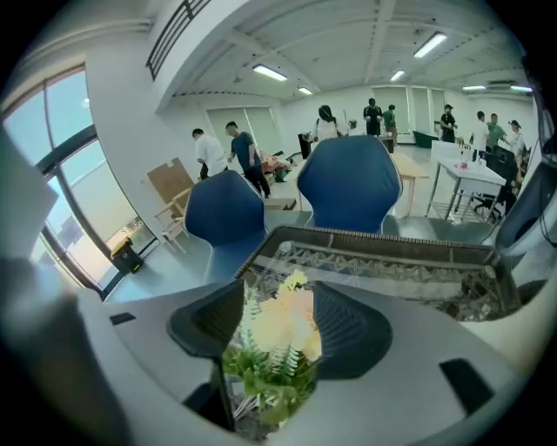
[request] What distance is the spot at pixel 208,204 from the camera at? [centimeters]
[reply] Looks like 66.7 cm.
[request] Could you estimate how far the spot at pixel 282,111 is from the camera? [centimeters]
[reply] The depth is 492.4 cm.
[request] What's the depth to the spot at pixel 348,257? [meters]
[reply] Its depth is about 0.261 m.
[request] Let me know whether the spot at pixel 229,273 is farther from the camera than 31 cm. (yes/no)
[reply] Yes
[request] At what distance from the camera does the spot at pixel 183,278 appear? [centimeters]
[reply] Close to 129.4 cm.
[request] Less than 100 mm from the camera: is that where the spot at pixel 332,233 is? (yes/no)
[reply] No
